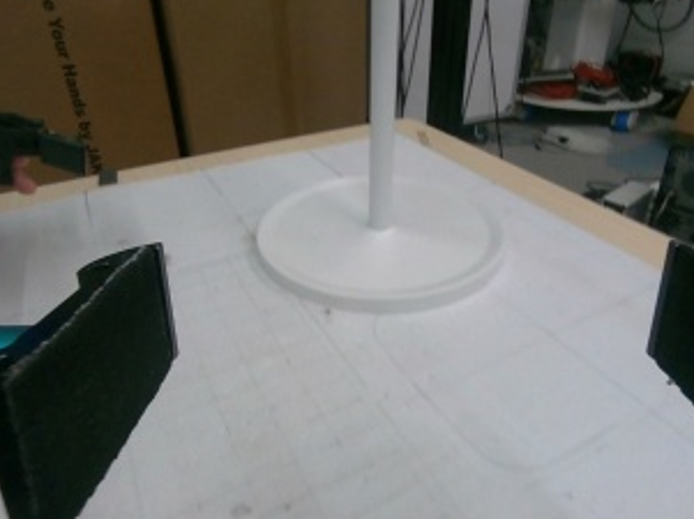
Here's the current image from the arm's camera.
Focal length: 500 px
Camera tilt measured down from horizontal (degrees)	32
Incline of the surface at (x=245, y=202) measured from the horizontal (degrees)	0
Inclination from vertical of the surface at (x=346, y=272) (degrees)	89
